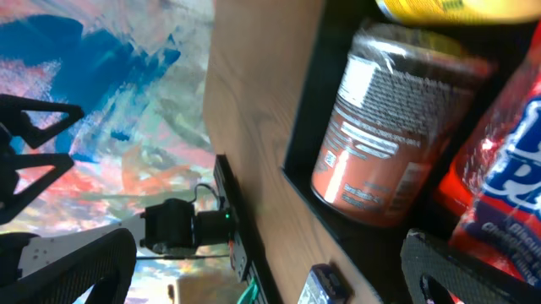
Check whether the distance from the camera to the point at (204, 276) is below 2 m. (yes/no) yes
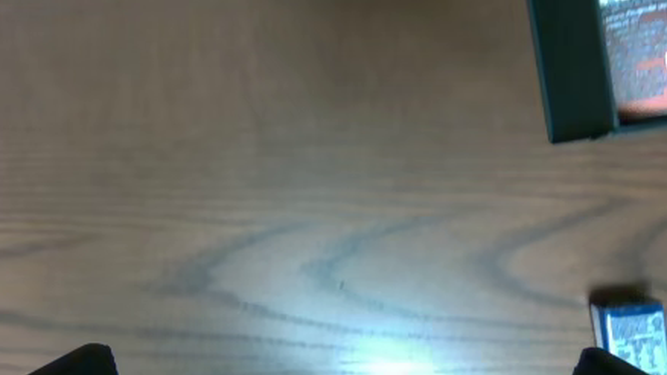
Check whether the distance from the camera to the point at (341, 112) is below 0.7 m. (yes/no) yes
